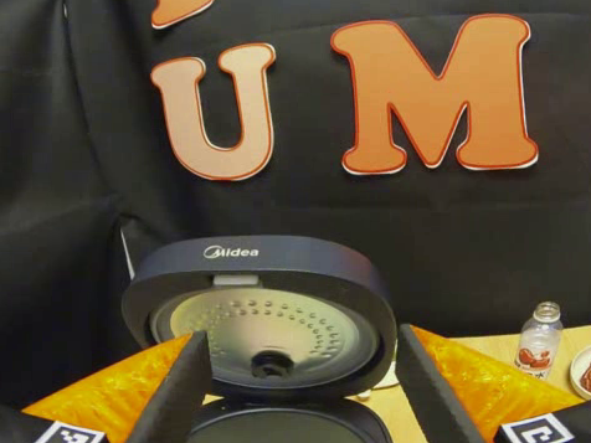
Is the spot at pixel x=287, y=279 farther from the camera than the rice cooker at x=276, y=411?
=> no
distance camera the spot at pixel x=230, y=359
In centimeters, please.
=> 37.3 cm
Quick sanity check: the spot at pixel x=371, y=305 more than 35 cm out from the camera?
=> no
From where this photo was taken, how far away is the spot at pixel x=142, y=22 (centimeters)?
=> 76.2 cm
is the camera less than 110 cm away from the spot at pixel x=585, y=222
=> yes
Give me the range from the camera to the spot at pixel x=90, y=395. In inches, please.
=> 3.8 in
